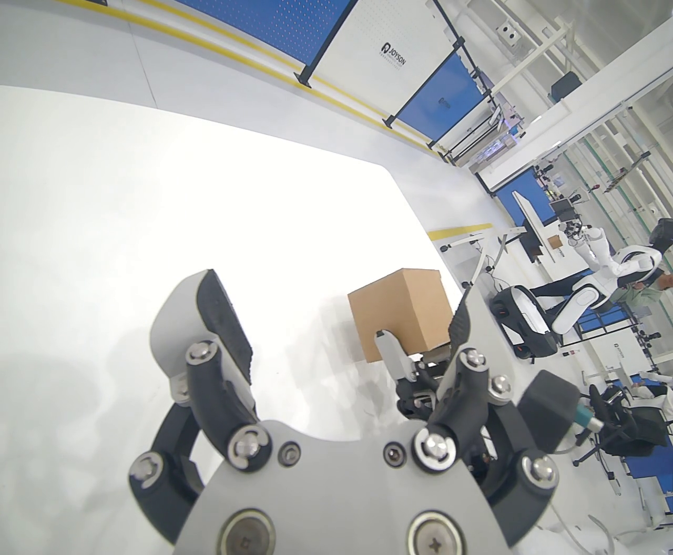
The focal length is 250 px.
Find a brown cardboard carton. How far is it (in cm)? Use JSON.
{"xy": [407, 303], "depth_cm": 23.8}
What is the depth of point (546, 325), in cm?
211.2
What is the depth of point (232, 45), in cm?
163.4
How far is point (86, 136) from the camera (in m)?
0.220
